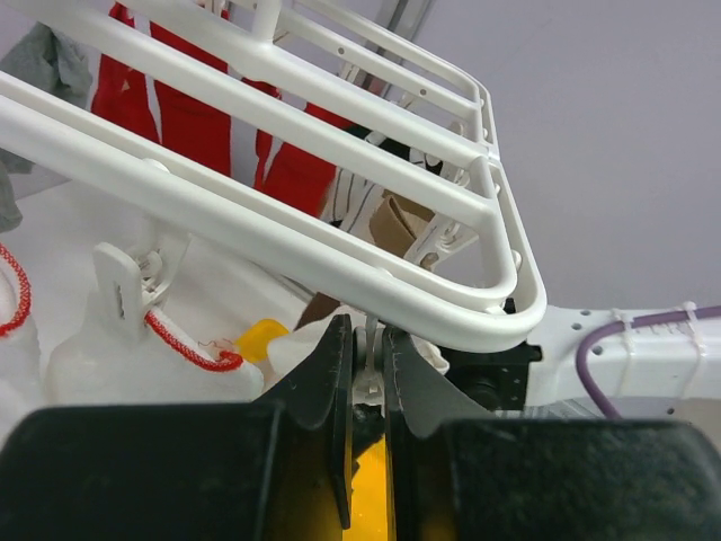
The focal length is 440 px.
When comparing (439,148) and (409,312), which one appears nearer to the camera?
(409,312)

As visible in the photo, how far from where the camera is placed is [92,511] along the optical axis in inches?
1.17

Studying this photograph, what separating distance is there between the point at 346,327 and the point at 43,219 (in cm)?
64.4

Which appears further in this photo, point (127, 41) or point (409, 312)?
point (127, 41)

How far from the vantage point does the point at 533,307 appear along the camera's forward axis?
13.9 centimetres

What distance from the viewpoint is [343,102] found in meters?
0.25

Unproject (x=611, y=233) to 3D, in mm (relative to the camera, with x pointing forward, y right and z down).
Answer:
(607, 341, -52)

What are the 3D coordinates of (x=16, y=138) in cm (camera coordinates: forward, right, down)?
(10.2, -8.2, -3.1)

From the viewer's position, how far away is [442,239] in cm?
21.1

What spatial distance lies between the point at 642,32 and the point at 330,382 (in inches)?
22.70

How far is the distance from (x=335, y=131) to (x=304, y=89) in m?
0.08

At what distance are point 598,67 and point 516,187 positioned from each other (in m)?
0.18

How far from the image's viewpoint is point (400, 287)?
118 millimetres

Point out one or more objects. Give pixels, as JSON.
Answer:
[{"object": "red cord", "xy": [199, 360]}]

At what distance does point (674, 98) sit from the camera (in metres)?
0.50

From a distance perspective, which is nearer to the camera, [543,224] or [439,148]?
[439,148]

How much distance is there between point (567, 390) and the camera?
0.31m

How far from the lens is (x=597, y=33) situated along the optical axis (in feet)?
1.62
